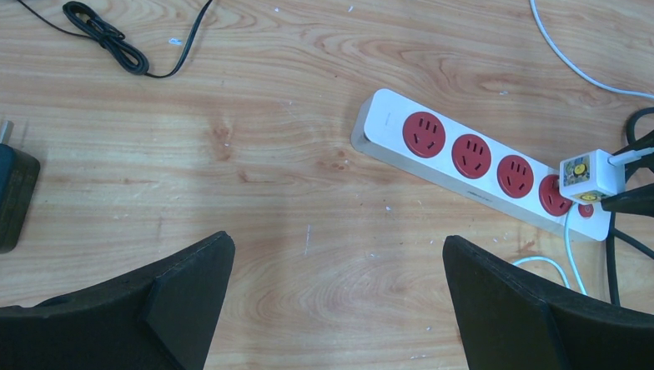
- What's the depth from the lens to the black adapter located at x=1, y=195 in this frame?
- 20.2 centimeters
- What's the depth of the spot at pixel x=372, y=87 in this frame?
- 30.6 centimeters
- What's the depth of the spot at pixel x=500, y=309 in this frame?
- 9.4 centimeters
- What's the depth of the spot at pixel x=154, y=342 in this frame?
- 8.8 centimeters
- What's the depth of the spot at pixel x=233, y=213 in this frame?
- 26.1 centimeters
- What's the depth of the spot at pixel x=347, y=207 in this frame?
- 28.4 centimeters
